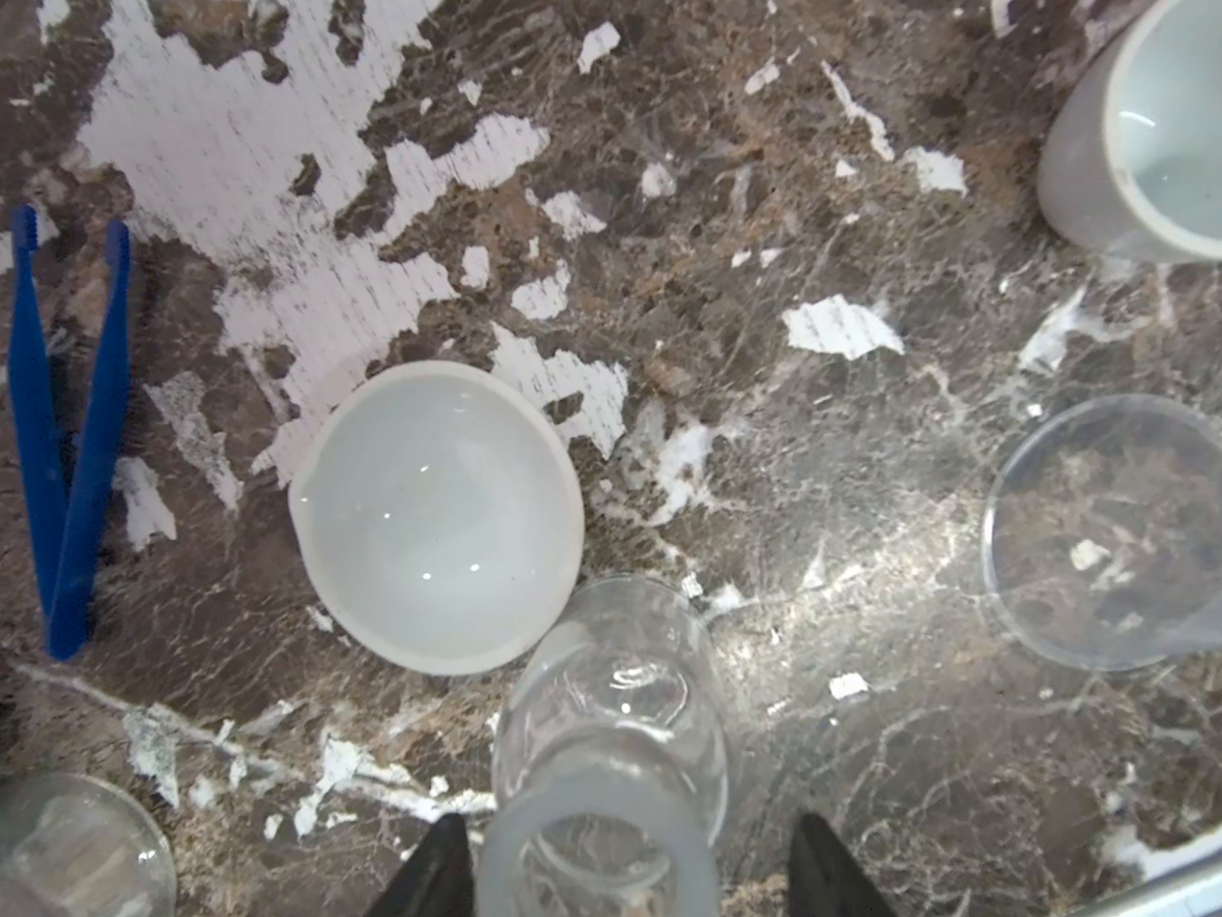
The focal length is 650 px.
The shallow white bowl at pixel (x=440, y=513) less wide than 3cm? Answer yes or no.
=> no
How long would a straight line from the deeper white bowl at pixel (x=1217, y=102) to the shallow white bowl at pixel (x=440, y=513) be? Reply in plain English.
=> The direct distance between the deeper white bowl at pixel (x=1217, y=102) and the shallow white bowl at pixel (x=440, y=513) works out to 17.9cm.
